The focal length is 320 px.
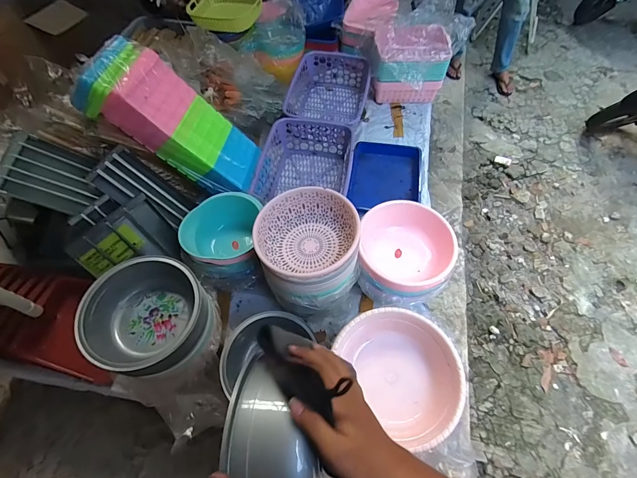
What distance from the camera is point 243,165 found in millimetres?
1085

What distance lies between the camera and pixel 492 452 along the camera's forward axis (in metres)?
1.117

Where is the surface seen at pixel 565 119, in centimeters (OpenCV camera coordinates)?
(145.0, -70.1, 187.2)

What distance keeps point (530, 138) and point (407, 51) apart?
1.064 metres

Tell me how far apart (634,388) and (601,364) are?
0.402ft

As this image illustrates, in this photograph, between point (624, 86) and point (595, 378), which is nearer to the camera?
point (595, 378)

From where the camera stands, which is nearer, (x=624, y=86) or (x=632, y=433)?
(x=632, y=433)

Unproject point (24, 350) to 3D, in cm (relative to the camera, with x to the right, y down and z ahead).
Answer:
(-79.4, 30.2, 86.1)

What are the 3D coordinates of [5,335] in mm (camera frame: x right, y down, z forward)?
(-842, 261, 857)

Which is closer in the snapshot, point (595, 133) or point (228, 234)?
point (228, 234)

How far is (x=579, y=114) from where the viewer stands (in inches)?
74.03

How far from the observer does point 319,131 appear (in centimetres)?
122.8

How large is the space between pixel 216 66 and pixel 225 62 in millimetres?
36

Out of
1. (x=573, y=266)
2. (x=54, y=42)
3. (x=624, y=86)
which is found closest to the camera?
(x=573, y=266)

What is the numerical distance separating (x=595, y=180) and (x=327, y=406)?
6.857 feet

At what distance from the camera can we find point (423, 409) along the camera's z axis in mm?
631

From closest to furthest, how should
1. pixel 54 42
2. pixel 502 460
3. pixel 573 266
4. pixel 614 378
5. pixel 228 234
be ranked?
pixel 228 234, pixel 502 460, pixel 614 378, pixel 573 266, pixel 54 42

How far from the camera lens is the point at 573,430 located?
1147mm

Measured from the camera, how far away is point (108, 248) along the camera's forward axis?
2.800ft

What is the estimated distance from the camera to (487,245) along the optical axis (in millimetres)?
1559

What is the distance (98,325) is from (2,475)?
917 millimetres

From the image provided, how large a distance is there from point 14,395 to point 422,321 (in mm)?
1522

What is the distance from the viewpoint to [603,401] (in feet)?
3.895
